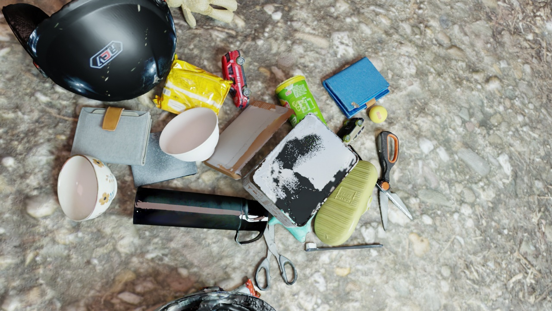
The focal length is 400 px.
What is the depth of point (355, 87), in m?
0.887
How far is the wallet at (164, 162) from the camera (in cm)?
76.6
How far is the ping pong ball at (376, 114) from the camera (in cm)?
90.7
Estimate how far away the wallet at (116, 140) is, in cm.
72.6
